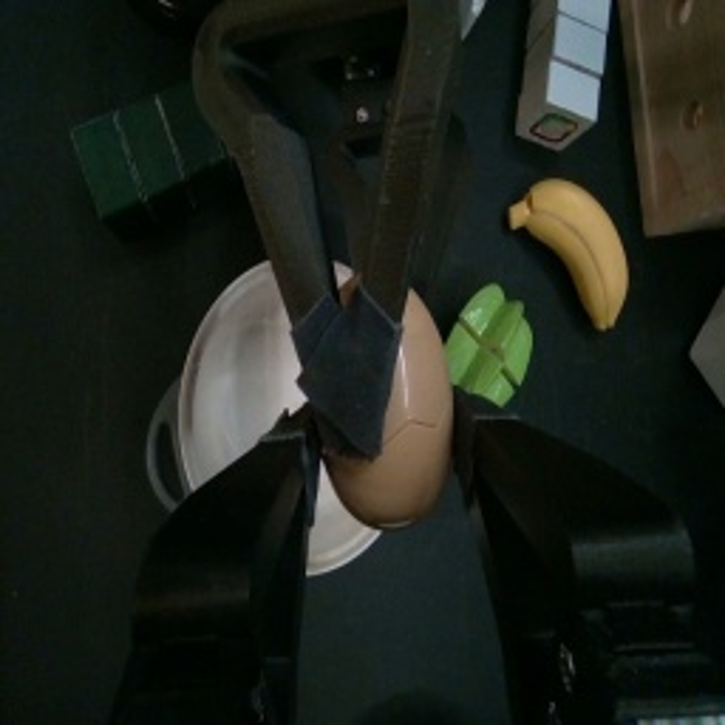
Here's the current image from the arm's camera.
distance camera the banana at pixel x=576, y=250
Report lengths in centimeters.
26.5cm
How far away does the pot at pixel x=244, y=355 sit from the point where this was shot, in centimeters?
23.7cm
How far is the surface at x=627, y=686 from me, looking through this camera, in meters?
0.065m
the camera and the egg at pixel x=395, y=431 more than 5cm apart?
yep
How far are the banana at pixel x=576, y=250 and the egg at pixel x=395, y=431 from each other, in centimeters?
20.7cm
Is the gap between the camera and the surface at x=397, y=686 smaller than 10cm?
nope
